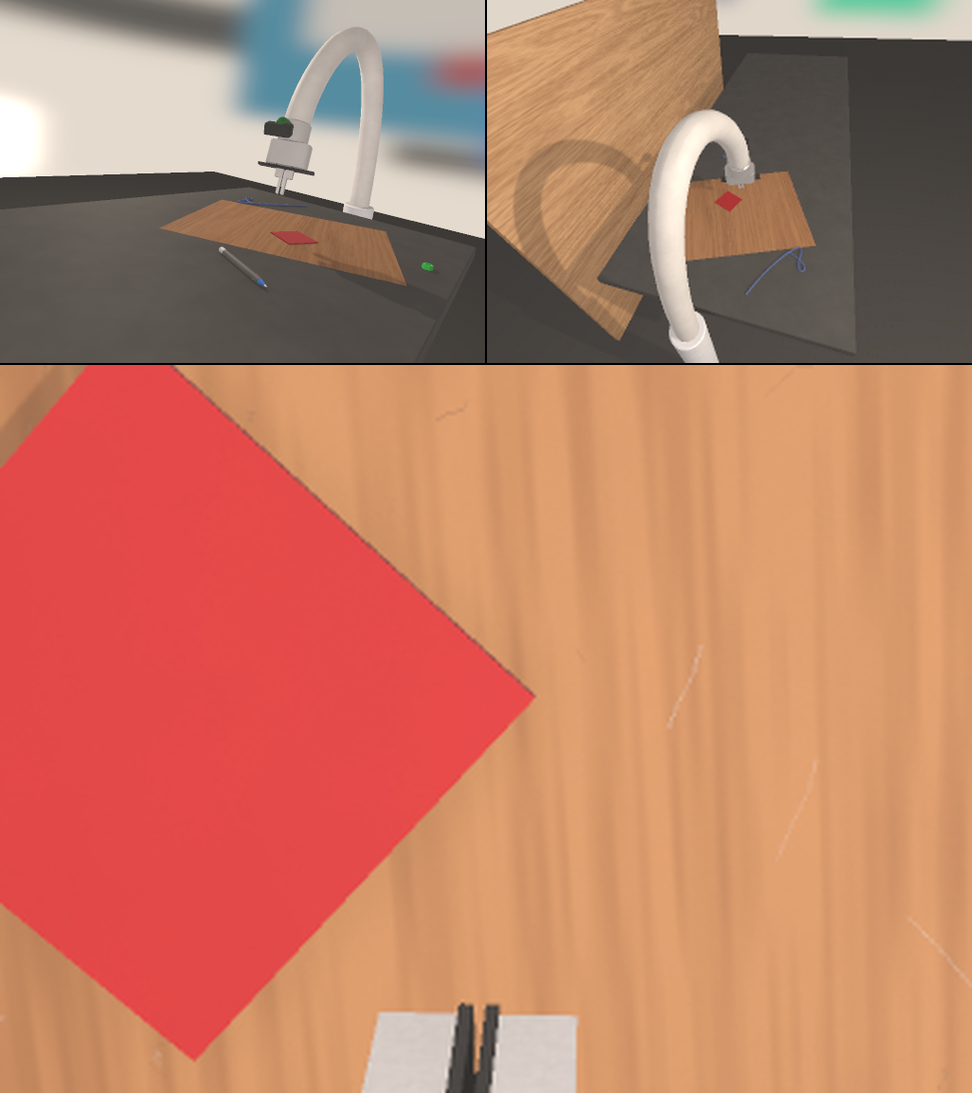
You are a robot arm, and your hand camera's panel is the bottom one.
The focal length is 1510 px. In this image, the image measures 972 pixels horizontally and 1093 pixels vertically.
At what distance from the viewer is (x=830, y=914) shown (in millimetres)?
210

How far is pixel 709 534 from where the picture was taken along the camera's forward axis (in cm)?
20.1

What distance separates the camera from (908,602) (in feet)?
0.66

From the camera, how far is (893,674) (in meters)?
0.20

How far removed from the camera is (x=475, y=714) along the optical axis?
205 mm

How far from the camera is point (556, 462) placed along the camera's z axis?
201 millimetres
